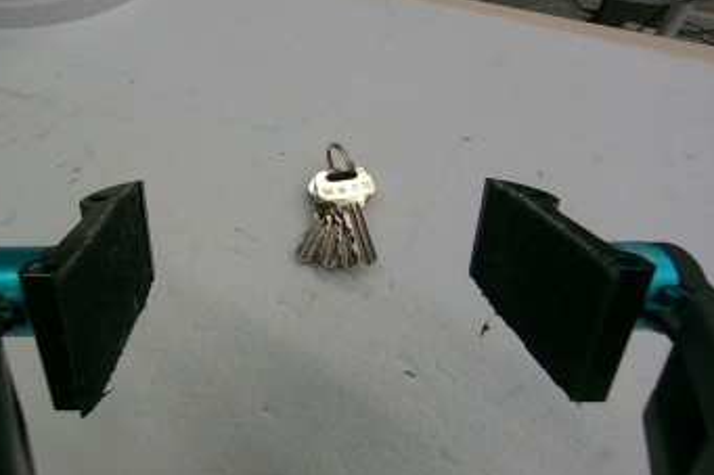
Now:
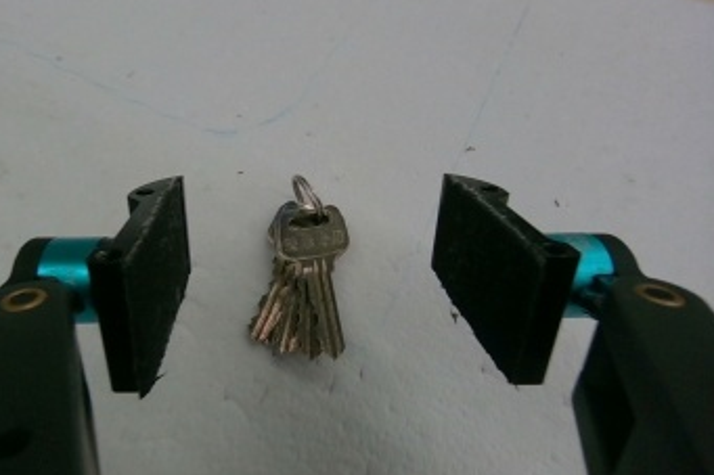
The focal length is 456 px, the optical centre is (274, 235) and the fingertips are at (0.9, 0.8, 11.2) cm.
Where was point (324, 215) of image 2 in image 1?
[355, 172]
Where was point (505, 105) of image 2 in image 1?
[494, 111]
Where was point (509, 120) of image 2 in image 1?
[498, 120]
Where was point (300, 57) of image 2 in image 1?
[326, 81]
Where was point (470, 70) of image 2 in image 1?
[463, 90]
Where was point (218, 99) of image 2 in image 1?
[261, 108]
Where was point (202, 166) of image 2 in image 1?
[251, 149]
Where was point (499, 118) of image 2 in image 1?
[490, 119]
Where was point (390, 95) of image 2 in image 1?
[401, 105]
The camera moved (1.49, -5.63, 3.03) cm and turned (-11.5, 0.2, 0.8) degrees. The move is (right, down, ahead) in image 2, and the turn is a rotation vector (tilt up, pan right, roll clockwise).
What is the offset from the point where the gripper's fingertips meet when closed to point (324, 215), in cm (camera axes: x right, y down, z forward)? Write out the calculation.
Match in image 1: (355, 172)
Lens distortion: small
Without the rotation = (355, 172) rotated by (11.5, -0.2, -0.8) degrees = (356, 74)
Parallax in y = 74 - 215 = -141 px
Pixels from centre = 74 - 235 = -161 px
Depth = (focal length × move down - pixels from centre × move ahead) / parallax = (456 × (-5.63) - (-161) × 3.03) / (-141) = (-2567.28 - (-487.83)) / (-141) = -2079.45 / (-141) = 14.7 cm
Right of the camera = (x - centre x) × depth / focal length = (324 - 274) × 14.7 / 456 = 1.6 cm
Down from the camera = (y - centre y) × depth / focal length = (215 - 235) × 14.7 / 456 = -0.6 cm
From the fingertips = (right, down, depth) - fingertips = (1.6, -0.6, 14.7) - (0.9, 0.8, 11.2) = (0.7, -1.4, 3.5) cm
Would closing now pinch that exact spot? no
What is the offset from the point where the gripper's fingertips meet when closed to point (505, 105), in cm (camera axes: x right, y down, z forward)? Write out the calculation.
Match in image 1: (494, 111)
Lens distortion: small
Without the rotation = (494, 111) rotated by (11.5, -0.2, -0.8) degrees = (507, 2)
Parallax in y = 2 - 105 = -103 px
Pixels from centre = 2 - 235 = -233 px
Depth = (focal length × move down - pixels from centre × move ahead) / parallax = (456 × (-5.63) - (-233) × 3.03) / (-103) = (-2567.28 - (-705.99)) / (-103) = -1861.29 / (-103) = 18.1 cm
Right of the camera = (x - centre x) × depth / focal length = (505 - 274) × 18.1 / 456 = 9.2 cm
Down from the camera = (y - centre y) × depth / focal length = (105 - 235) × 18.1 / 456 = -5.2 cm
From the fingertips = (right, down, depth) - fingertips = (9.2, -5.2, 18.1) - (0.9, 0.8, 11.2) = (8.3, -6.0, 6.9) cm
Would closing now pinch that exact spot? no
